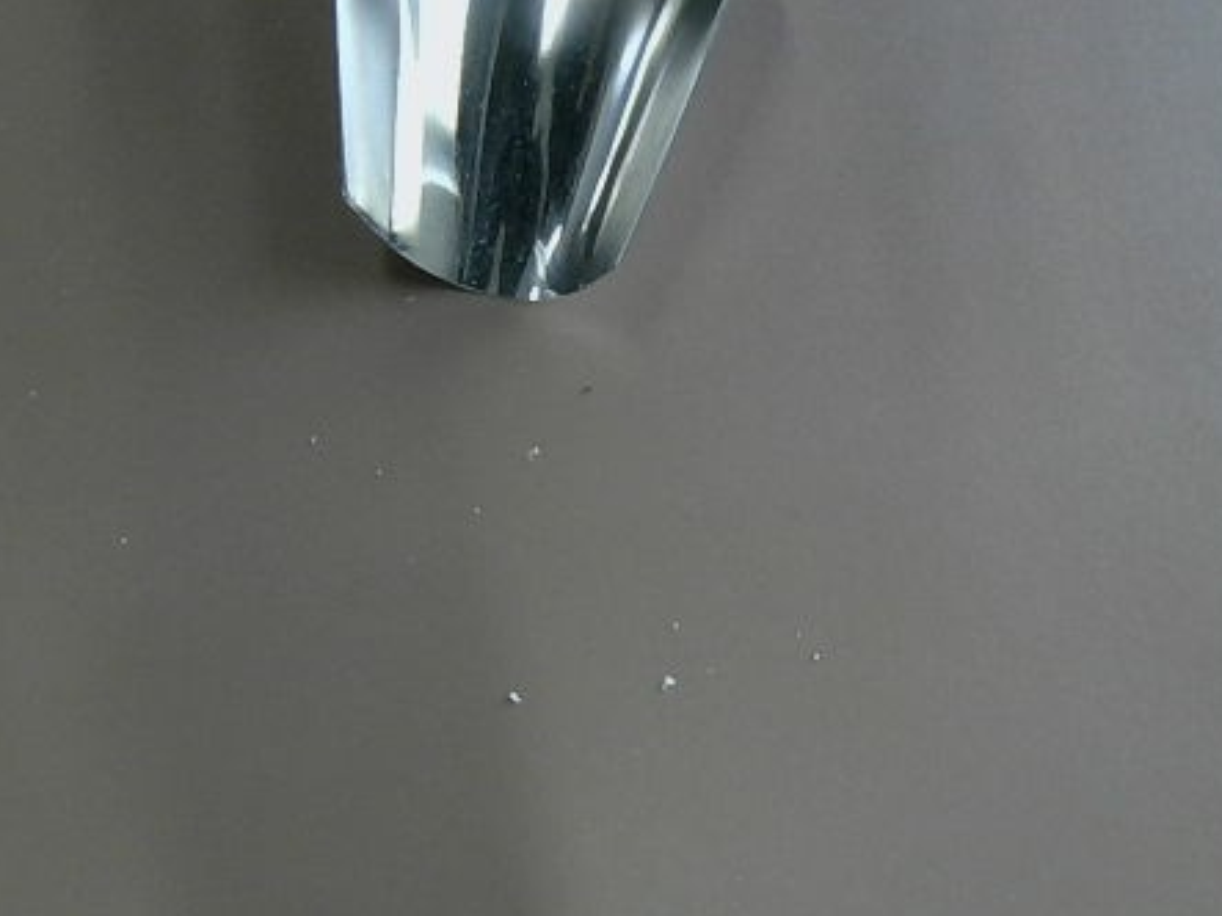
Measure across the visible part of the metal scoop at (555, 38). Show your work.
True span ≈ 8.9 cm
Opposite edges: (337, 38), (713, 38)
Span in pixels = 713 - 337 = 376 px
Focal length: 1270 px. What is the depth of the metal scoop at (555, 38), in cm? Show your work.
Distance = focal length · true span / span in pixels = 1270 · 8.9 / 376 = 30.1 cm
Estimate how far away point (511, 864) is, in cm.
32.6
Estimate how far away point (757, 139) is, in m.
0.328
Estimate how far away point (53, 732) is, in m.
0.324
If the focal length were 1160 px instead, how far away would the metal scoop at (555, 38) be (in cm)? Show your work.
Distance = focal length · true span / span in pixels = 1160 · 8.9 / 376 = 27.5 cm
